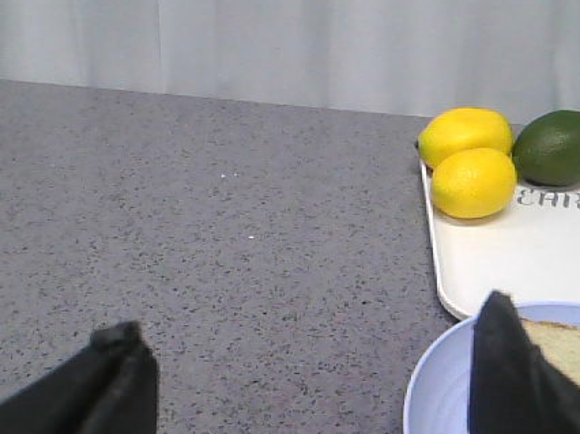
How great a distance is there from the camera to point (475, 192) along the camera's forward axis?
518 mm

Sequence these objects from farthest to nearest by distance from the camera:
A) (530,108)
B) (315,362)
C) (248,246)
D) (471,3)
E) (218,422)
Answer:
(530,108), (471,3), (248,246), (315,362), (218,422)

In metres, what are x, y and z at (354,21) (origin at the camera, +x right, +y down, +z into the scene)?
(0.068, -0.206, 0.704)

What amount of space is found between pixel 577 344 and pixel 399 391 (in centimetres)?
10.4

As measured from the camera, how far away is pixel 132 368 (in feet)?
0.321

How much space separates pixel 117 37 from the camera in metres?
0.739

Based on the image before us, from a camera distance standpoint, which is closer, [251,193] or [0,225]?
[0,225]

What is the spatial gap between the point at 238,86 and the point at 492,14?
28.2 cm

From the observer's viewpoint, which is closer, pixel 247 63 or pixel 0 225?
pixel 0 225

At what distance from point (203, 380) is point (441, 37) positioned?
47.5cm

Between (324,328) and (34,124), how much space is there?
1.343ft

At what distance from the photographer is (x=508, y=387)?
0.320ft

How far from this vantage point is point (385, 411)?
368 millimetres

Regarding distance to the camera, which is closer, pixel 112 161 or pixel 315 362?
pixel 315 362

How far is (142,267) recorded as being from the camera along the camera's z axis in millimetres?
480

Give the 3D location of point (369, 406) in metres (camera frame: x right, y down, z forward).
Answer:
(0.045, 0.106, 0.372)

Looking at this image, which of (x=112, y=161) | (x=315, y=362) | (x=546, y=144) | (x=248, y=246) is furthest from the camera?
(x=112, y=161)

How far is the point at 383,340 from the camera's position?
41.9cm

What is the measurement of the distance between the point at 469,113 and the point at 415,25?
15.9cm

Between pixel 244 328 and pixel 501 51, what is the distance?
0.452m

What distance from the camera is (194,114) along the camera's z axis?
2.362ft

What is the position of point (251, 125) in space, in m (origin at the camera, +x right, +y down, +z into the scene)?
(-0.040, -0.095, 0.701)

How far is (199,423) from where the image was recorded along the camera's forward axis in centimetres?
35.9
